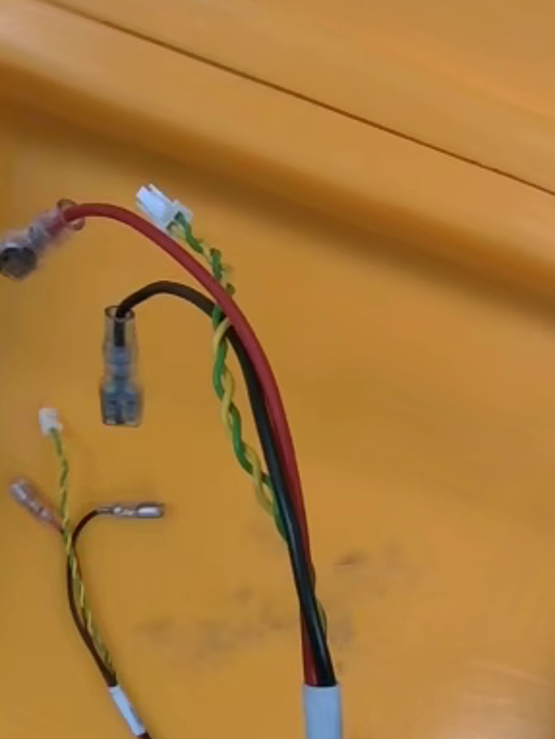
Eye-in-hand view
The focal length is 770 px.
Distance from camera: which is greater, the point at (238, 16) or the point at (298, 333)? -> The point at (298, 333)
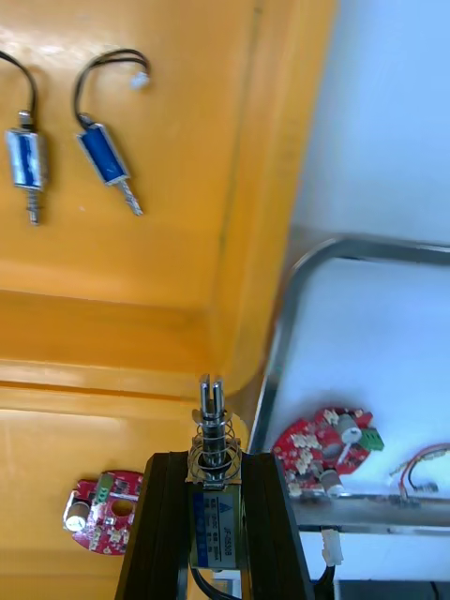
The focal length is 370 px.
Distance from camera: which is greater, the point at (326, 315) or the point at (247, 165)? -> The point at (326, 315)
